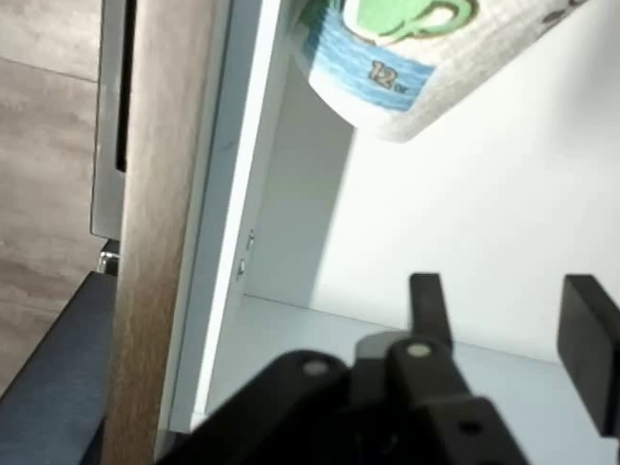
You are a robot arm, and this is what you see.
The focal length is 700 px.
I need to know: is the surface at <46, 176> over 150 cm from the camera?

no

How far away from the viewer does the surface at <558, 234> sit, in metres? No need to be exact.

The surface at <558, 234> sits about 0.27 m away.

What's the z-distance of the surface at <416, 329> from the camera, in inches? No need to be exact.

Approximately 5 in.

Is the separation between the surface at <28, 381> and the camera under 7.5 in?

no

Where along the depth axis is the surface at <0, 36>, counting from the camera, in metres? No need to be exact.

The camera is 1.09 m from the surface at <0, 36>.

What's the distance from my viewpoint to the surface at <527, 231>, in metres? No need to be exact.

Looks like 0.27 m.

